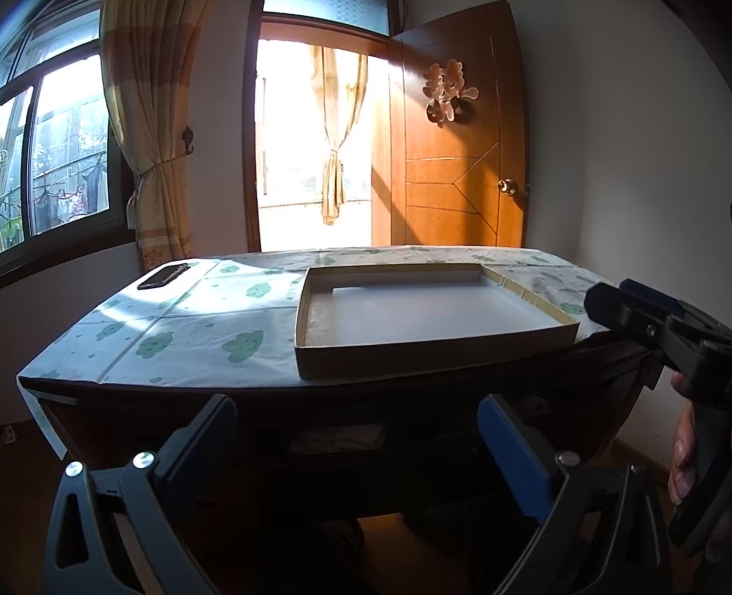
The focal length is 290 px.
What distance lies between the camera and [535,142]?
882 mm

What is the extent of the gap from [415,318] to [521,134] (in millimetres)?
955

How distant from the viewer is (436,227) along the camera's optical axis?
1.312m

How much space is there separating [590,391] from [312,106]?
10.360 ft

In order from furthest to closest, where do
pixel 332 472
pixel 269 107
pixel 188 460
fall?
1. pixel 269 107
2. pixel 332 472
3. pixel 188 460

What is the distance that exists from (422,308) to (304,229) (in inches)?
108.38

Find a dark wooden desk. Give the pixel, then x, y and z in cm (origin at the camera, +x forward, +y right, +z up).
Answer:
(126, 407), at (19.8, -23.5, -10.4)

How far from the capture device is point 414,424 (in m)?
0.250

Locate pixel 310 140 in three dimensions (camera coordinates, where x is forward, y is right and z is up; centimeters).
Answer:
(267.3, -56.0, 164.0)

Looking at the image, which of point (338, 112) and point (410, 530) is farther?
point (338, 112)

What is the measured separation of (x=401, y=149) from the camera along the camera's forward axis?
1.348 m

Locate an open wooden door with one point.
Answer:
(460, 169)

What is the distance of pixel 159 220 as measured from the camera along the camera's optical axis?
84.7 cm

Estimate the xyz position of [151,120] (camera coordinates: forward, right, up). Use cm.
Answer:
(70.9, -78.0, 67.5)

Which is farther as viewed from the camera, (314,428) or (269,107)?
(269,107)

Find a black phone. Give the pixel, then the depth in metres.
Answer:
(162,276), 0.513 metres

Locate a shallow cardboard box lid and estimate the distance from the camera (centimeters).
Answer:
(431, 349), 23.2 centimeters

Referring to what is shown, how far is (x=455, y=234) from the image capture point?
1.227m

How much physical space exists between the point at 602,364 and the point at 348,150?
3156mm

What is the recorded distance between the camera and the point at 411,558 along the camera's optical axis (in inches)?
22.07

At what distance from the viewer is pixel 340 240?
3.153m

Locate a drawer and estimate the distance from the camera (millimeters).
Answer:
(336, 441), 242 millimeters
